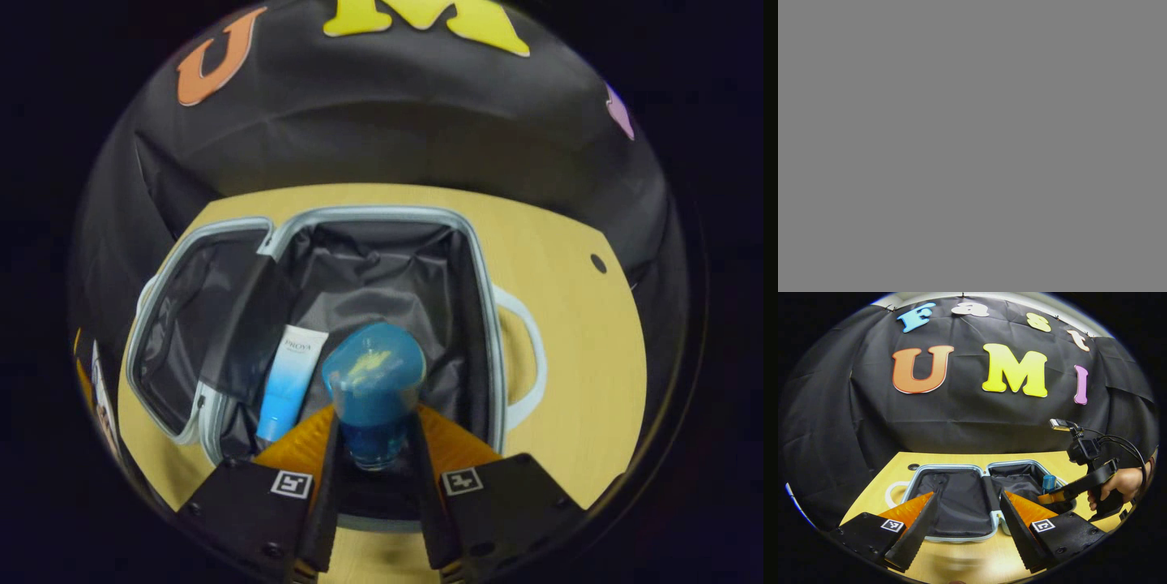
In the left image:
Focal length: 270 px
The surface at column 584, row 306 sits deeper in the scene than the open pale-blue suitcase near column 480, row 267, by 3 inches.
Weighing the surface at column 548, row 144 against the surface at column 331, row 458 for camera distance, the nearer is the surface at column 331, row 458.
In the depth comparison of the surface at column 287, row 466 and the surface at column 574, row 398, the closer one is the surface at column 287, row 466.
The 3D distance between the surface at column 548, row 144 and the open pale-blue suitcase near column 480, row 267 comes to 19 inches.
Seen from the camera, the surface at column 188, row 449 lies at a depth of 8 inches.
